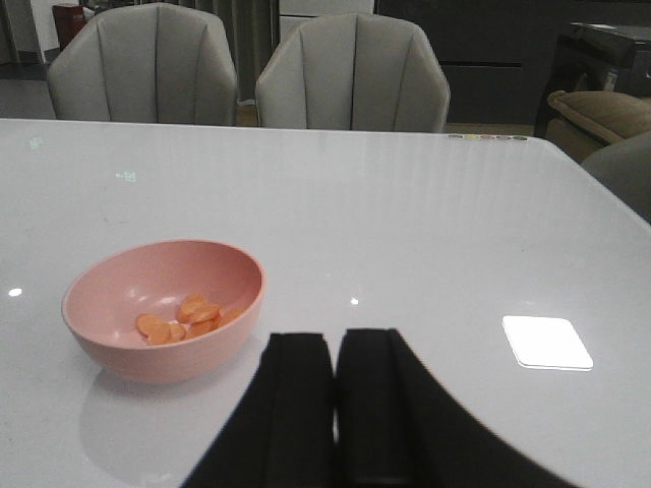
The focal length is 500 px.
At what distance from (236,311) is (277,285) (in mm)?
70

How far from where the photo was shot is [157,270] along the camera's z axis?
41.0 cm

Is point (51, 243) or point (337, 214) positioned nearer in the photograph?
point (51, 243)

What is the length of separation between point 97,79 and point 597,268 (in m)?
1.25

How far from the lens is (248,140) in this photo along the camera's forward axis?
83.6 cm

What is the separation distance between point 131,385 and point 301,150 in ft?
1.70

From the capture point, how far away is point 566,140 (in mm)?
1516

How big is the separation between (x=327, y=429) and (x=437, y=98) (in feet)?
3.91

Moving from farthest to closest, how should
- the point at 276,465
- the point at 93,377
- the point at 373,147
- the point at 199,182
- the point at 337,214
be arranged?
the point at 373,147 → the point at 199,182 → the point at 337,214 → the point at 93,377 → the point at 276,465

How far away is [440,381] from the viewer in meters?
0.35

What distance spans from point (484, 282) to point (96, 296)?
13.22 inches

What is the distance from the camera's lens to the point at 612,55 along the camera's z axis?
1650mm

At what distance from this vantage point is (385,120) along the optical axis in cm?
129.1

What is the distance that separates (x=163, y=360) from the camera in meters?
0.30

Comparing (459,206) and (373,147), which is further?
(373,147)

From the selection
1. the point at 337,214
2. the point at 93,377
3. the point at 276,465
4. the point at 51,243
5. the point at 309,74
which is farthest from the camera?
the point at 309,74

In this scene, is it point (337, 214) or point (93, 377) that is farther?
point (337, 214)

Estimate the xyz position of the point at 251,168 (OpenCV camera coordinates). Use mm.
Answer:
(-103, -93, 726)

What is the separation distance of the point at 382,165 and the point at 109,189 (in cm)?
37.9

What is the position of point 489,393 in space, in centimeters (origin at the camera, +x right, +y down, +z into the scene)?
(11.5, 11.1, 34.8)

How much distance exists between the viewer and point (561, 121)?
5.073 feet

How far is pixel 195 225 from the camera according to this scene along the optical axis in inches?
22.19

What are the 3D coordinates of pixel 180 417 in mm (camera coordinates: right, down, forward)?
(-91, 119, 324)
